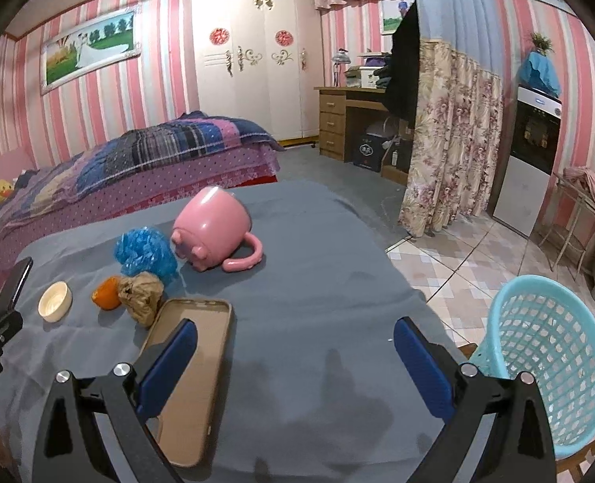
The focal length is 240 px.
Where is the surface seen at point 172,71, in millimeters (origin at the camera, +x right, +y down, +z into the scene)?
(-1475, -2040, 2075)

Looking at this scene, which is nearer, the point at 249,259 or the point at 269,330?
the point at 269,330

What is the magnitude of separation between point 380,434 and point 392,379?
0.04 metres

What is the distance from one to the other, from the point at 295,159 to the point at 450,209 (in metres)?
1.62

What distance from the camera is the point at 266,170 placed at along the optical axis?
1.23 metres

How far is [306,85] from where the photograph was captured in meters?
2.52

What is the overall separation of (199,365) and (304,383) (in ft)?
0.27

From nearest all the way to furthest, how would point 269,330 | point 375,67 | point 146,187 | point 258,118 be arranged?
point 269,330, point 146,187, point 375,67, point 258,118

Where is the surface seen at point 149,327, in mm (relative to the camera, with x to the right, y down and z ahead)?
(-140, 81, 189)

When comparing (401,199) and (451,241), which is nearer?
(451,241)

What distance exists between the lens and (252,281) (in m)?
0.24

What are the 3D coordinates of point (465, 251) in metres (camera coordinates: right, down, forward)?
(0.877, 0.048, 1.053)

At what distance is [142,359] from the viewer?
70 mm

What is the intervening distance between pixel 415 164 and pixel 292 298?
966mm

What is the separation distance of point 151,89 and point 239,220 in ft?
9.90

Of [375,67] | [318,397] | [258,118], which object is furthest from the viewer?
[258,118]

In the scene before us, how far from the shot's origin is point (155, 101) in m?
2.17

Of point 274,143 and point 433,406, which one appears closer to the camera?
point 433,406

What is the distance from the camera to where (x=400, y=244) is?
1.13 meters

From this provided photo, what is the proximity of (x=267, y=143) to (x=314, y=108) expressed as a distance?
6.585 feet

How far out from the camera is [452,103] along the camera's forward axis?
737mm

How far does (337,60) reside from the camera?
190.7cm

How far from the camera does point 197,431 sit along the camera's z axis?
0.12 meters
